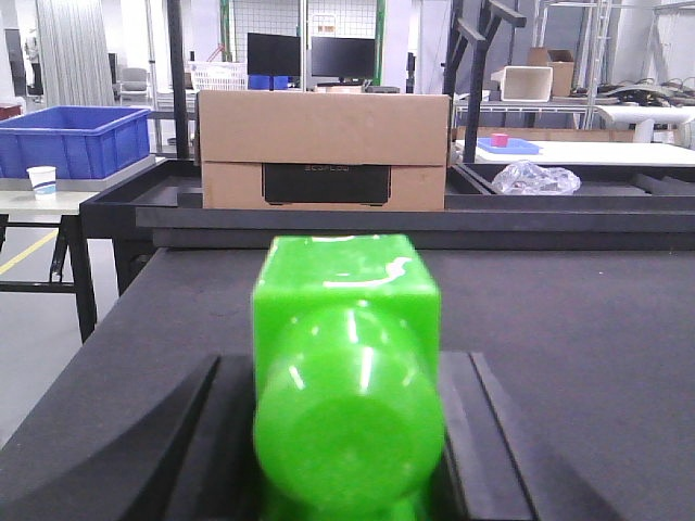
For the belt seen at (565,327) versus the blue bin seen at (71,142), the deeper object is the blue bin.
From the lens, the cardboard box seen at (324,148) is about 95.4 cm away.
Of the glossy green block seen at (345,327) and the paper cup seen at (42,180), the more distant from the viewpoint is the paper cup.
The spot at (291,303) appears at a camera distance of 8.9 cm.
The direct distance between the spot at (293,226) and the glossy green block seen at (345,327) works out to 88.7 cm.
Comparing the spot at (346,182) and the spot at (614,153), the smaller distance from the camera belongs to the spot at (346,182).
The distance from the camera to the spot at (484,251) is 100.4 cm.
